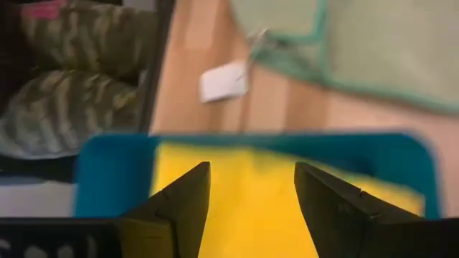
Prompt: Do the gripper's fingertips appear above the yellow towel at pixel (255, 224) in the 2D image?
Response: Yes.

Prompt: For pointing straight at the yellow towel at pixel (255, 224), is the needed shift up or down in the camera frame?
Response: It has to go down to point at the yellow towel at pixel (255, 224).

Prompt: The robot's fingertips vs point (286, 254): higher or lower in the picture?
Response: The robot's fingertips are higher in the picture.

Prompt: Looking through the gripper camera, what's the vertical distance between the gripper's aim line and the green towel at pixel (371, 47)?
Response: I'd say 5.2 centimeters up.

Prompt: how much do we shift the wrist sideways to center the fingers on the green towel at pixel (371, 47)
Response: I'd say 12.4 centimeters right.

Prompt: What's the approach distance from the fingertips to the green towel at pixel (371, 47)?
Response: 14.0 centimeters.

